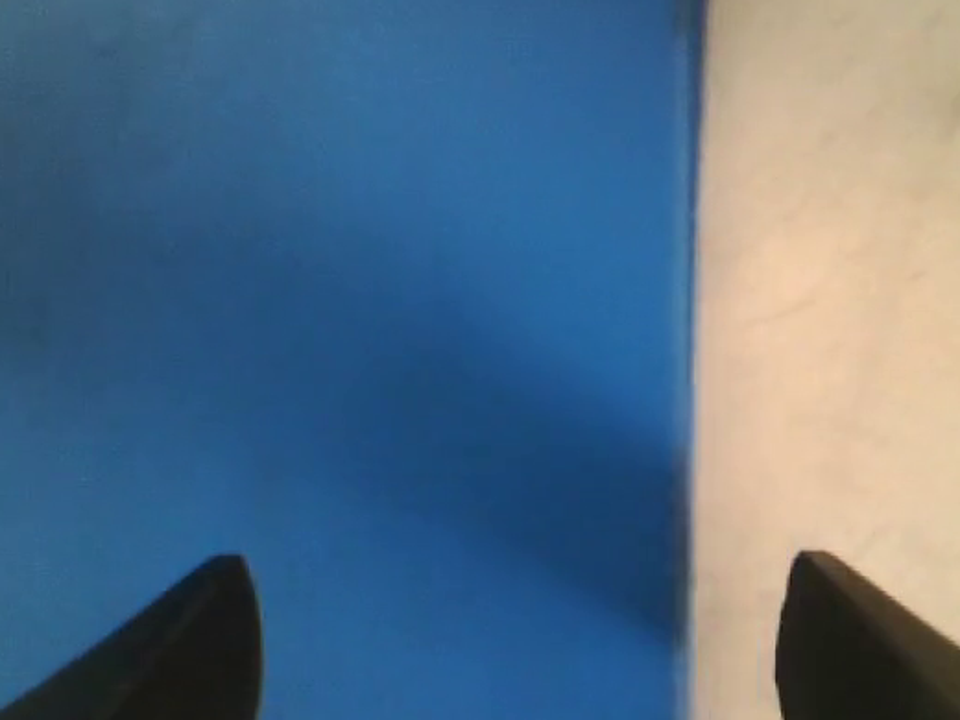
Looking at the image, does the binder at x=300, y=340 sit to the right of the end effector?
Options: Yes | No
No
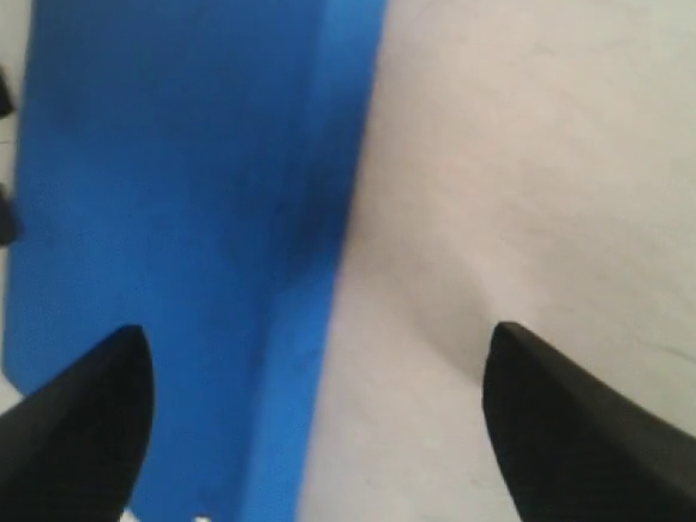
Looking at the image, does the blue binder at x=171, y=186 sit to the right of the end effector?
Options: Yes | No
No
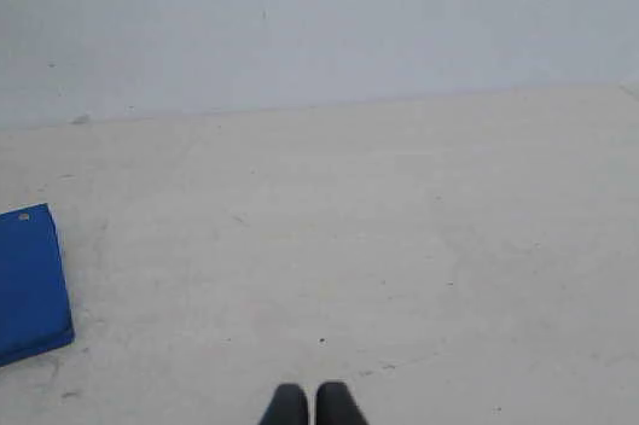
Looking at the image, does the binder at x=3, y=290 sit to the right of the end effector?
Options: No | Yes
No
